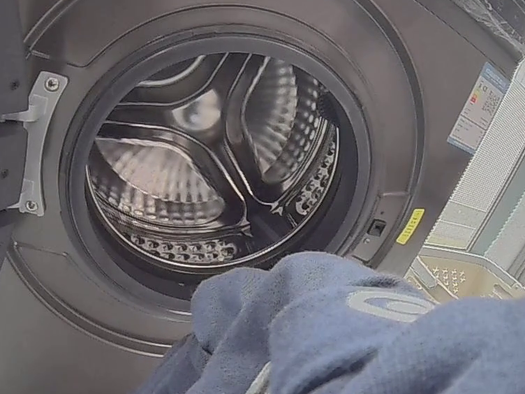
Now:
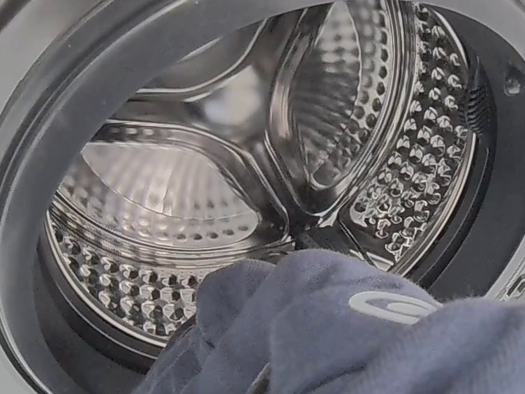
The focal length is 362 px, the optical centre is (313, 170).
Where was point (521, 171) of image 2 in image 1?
[348, 139]
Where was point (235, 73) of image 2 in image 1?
[203, 93]
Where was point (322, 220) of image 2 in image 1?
[273, 208]
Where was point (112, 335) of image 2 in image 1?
[112, 233]
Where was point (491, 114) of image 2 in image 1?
[330, 107]
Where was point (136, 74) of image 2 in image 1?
[138, 78]
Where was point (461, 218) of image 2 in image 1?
[335, 180]
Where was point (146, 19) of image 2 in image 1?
[142, 61]
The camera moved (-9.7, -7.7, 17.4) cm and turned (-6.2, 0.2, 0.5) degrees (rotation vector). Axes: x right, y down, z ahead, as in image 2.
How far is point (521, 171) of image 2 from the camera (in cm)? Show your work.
Match in image 1: (348, 139)
Lens distortion: too large to triangulate
Estimated depth ~ 21.3 cm
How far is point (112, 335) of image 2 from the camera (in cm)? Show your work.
Match in image 1: (112, 233)
Lens distortion: too large to triangulate
Estimated depth ~ 20.8 cm
